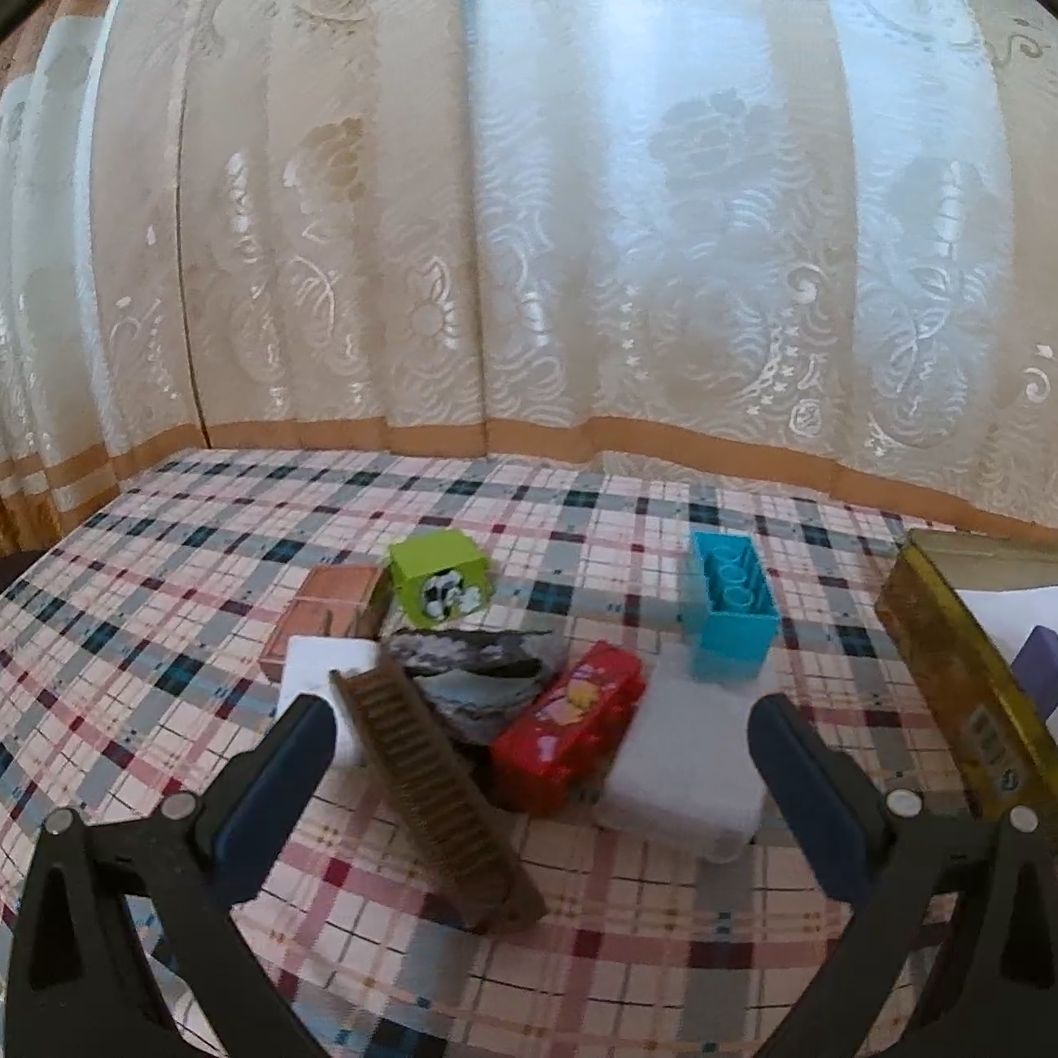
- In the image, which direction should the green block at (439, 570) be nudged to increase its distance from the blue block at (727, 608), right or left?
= left
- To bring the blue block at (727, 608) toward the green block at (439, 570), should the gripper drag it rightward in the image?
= no
